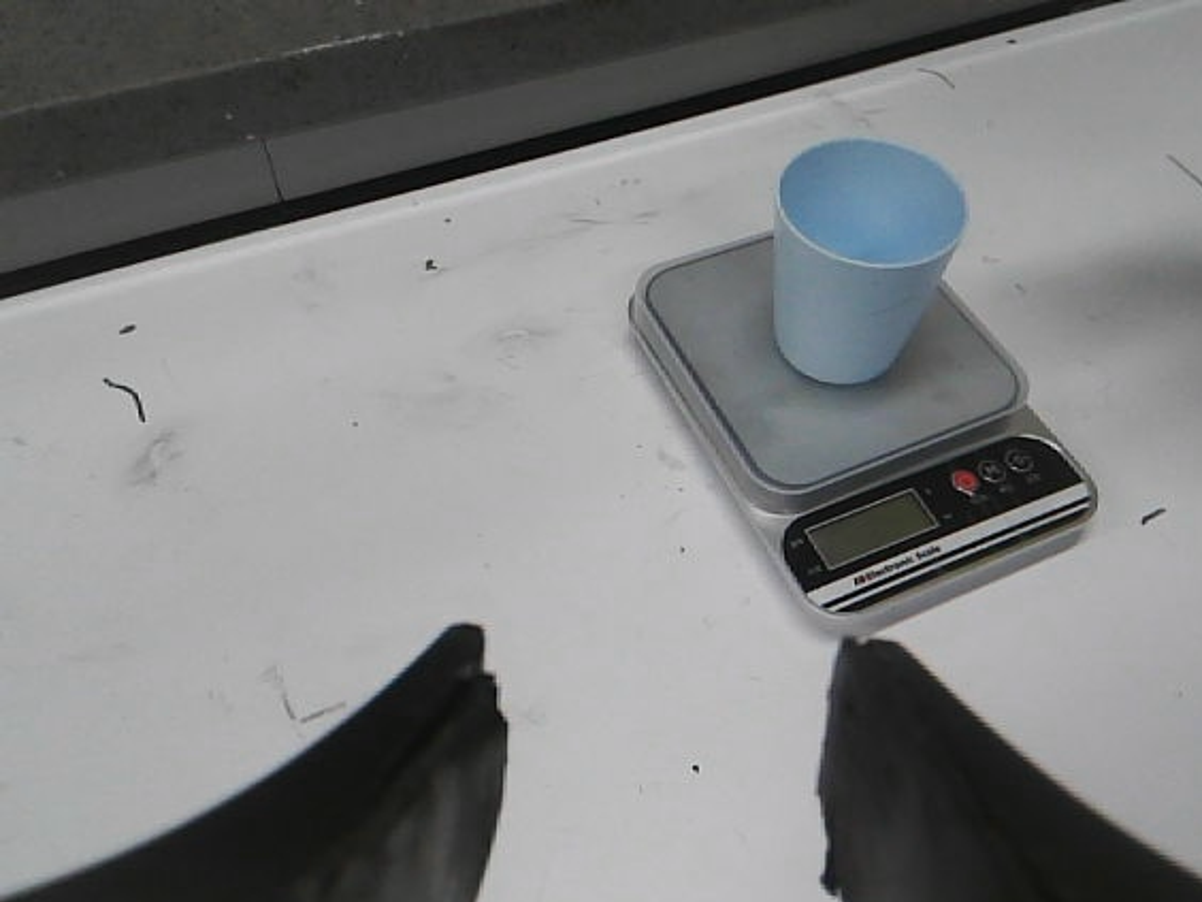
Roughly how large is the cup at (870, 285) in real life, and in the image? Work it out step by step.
Physical size ≈ 9.9 cm
Edges: (870, 139), (870, 378)
Size in the image = 378 - 139 = 239 px
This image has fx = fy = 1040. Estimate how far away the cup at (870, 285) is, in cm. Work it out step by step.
Distance = focal length * physical size / size in the image = 1040 * 9.9 / 239 = 43.1 cm
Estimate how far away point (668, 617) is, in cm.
42.9
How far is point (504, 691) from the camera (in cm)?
40.6
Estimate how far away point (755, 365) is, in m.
0.464
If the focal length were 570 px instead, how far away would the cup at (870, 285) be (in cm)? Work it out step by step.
Distance = focal length * physical size / size in the image = 570 * 9.9 / 239 = 23.6 cm
